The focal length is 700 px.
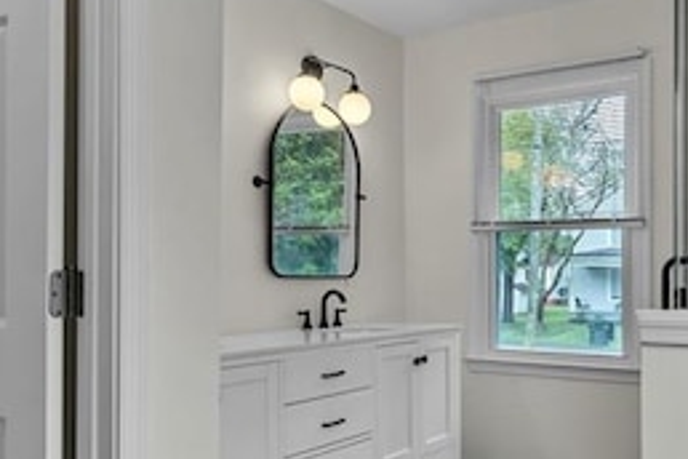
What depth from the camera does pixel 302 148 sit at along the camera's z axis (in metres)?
3.42

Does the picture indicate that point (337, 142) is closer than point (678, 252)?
No

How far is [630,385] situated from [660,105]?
1350mm

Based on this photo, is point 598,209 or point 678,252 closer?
point 678,252

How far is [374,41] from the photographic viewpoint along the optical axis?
3.94 metres

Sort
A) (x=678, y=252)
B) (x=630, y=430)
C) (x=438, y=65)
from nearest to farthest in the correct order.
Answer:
1. (x=678, y=252)
2. (x=630, y=430)
3. (x=438, y=65)

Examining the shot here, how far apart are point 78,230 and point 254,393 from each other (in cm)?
106

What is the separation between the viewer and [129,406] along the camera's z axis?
1.38 metres

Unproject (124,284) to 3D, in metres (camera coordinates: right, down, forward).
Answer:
(-0.39, 0.11, 1.40)

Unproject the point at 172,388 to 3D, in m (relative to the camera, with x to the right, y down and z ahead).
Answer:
(-0.33, 0.33, 1.48)

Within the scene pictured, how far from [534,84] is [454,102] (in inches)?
18.4

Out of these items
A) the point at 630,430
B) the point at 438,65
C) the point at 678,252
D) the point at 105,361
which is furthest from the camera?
the point at 438,65

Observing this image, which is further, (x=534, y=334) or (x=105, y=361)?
(x=534, y=334)

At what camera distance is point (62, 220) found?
147cm

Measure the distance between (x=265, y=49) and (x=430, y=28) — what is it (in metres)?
1.06

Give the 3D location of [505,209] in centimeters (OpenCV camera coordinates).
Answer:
(88, -10, 371)

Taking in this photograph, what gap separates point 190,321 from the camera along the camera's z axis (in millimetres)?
1533

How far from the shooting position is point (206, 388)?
1.56 metres

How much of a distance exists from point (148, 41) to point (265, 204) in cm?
182

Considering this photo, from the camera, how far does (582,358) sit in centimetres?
336

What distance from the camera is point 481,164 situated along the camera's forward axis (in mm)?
3796

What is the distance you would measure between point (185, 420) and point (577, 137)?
267 cm

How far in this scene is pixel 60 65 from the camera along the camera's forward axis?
1.47 meters
